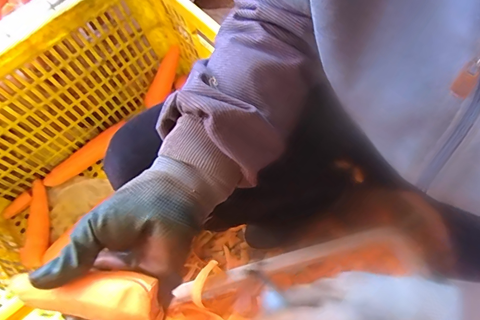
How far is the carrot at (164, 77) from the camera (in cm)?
77.4
